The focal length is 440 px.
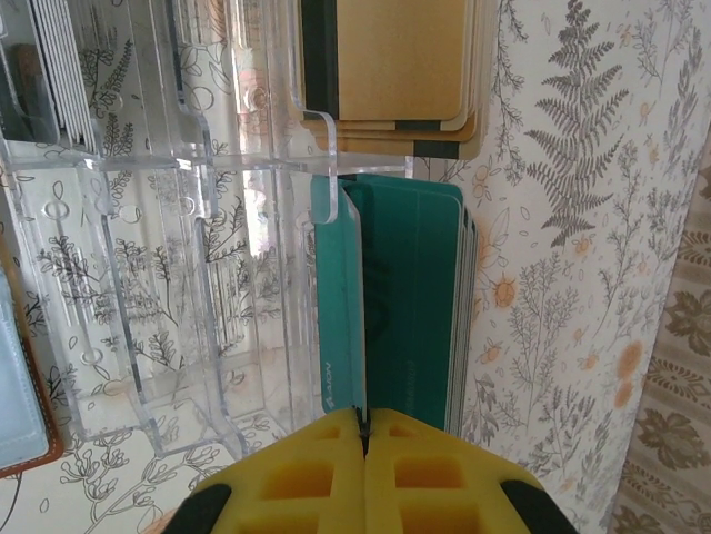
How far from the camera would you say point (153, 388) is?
0.640 feet

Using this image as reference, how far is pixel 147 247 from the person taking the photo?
0.177 metres

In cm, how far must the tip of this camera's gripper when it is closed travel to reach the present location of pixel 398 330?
2.8

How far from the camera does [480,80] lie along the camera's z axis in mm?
88

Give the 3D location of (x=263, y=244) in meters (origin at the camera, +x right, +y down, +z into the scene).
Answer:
(-0.044, -0.010, 0.201)

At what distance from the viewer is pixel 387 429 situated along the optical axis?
7.9 centimetres

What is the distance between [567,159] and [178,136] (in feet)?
0.792

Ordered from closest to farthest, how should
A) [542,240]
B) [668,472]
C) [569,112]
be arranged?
[569,112]
[542,240]
[668,472]

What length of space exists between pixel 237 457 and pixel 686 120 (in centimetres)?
41.0

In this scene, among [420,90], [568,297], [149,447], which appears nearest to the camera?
[420,90]

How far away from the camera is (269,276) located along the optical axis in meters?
0.207

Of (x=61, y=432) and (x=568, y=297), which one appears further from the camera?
(x=568, y=297)

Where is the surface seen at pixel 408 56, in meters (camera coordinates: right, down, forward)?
(0.010, -0.045, 0.091)

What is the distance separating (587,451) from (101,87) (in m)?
0.486

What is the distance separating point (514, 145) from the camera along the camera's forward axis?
261mm

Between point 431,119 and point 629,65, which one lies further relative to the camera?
point 629,65

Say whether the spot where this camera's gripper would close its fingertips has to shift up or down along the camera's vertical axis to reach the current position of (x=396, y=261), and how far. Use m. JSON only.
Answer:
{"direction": "up", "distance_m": 0.037}

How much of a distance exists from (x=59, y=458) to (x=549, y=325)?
314 mm

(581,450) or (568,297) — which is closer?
(568,297)

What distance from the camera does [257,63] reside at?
17.8 centimetres

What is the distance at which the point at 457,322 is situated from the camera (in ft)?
0.339

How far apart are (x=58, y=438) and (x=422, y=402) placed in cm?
15.8

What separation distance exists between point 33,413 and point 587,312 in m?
0.364

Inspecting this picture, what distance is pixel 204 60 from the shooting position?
0.168m

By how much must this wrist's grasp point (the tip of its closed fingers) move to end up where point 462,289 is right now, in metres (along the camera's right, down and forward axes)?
(0.023, -0.030, 0.009)

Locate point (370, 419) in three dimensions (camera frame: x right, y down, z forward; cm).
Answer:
(0.2, 2.9, 8.3)

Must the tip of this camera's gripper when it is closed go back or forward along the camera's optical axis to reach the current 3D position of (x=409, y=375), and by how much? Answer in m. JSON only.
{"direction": "forward", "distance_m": 0.021}
